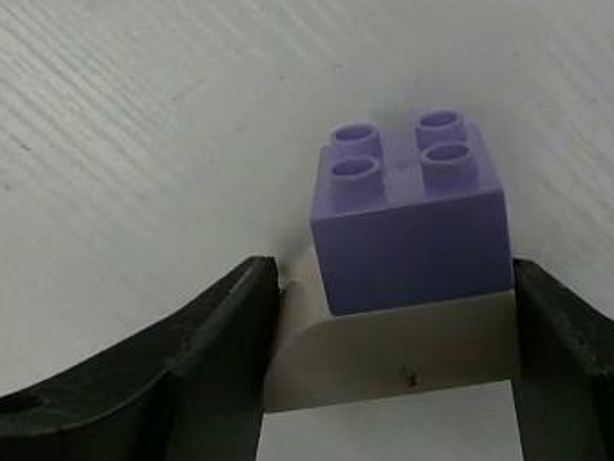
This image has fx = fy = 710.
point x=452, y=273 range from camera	116mm
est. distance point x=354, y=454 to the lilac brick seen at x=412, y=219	80mm
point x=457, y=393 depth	162mm
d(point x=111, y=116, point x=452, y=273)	78mm
